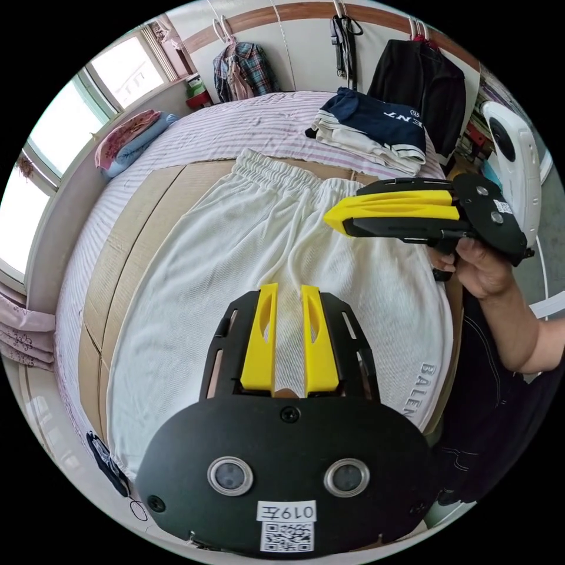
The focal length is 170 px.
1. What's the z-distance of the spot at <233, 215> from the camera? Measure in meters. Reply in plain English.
Looks like 0.339 meters.
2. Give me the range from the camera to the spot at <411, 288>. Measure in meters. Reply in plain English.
0.242 meters or so.
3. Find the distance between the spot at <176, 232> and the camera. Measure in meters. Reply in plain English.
I'd say 0.375 meters.
